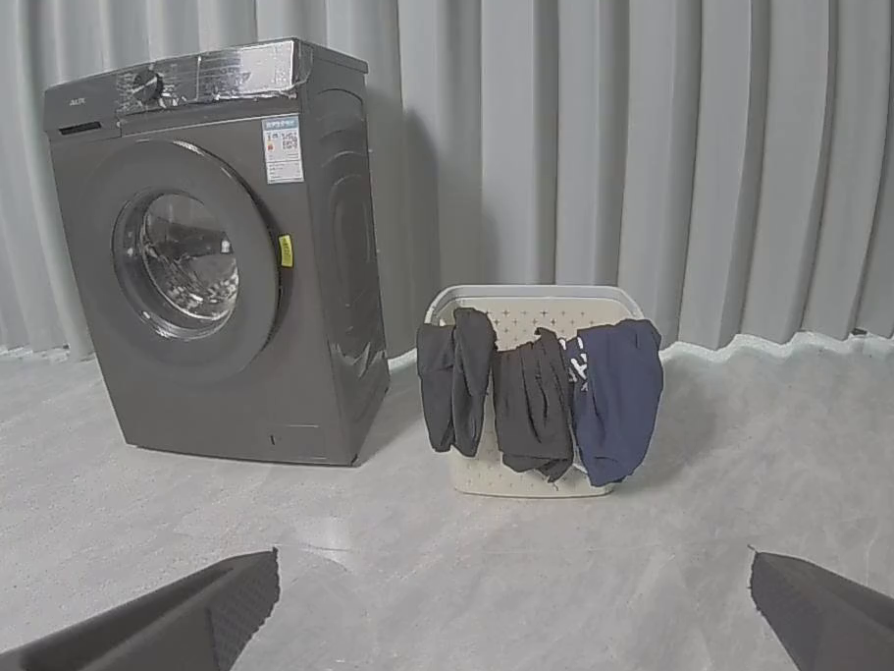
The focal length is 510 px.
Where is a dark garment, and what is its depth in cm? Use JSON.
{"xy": [532, 373], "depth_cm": 79.6}
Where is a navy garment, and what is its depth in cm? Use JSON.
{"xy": [616, 373], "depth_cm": 78.1}
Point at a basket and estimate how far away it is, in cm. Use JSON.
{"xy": [518, 310], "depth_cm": 107.2}
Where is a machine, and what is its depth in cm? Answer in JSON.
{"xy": [218, 174], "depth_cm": 76.6}
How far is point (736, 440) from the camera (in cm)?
108.0
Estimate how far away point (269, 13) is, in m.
1.184
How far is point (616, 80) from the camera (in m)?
1.255
